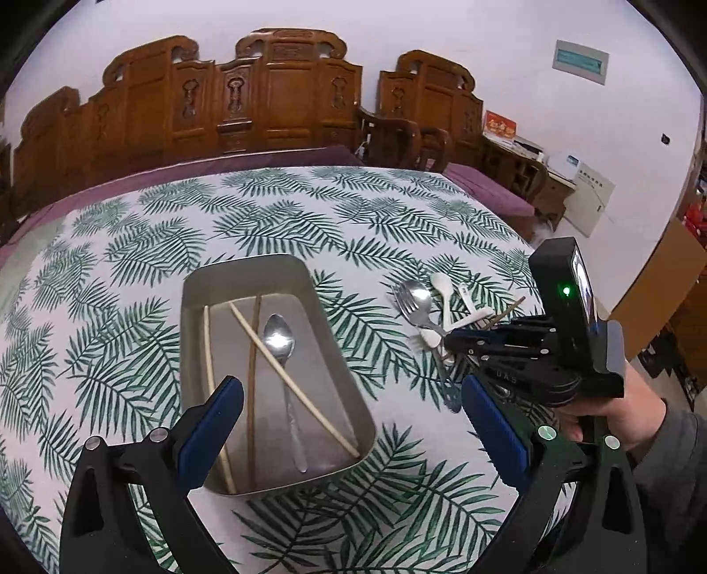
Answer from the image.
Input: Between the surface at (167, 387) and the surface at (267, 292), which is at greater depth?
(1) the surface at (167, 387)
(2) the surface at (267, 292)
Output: 2
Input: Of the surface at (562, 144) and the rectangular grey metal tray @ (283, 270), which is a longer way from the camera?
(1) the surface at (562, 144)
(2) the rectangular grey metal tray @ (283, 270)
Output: 1
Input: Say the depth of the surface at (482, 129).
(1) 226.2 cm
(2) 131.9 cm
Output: 2
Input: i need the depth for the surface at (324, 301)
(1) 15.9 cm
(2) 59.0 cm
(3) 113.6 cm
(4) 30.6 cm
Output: 4
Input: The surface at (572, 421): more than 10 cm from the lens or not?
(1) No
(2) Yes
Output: 2
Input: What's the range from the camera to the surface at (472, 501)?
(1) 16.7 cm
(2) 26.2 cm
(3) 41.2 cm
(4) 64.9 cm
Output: 1
